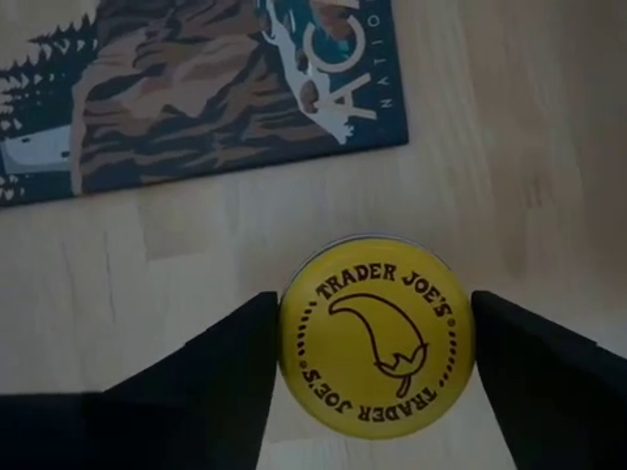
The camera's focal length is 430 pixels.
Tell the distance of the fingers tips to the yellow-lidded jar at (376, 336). 1.4 cm
